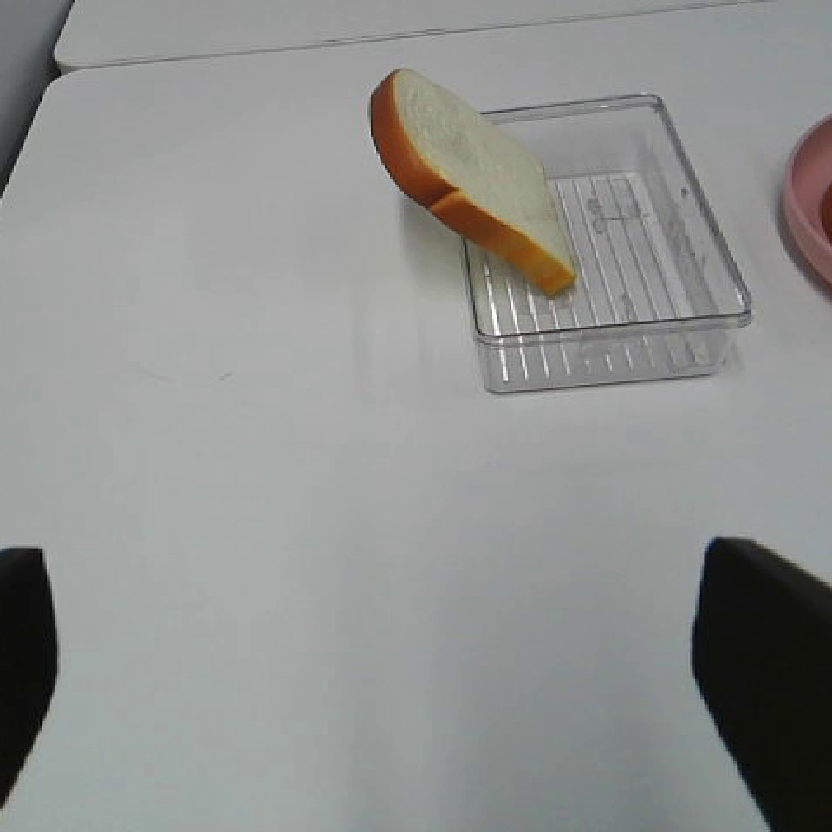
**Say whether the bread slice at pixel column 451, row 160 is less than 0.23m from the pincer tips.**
Nope

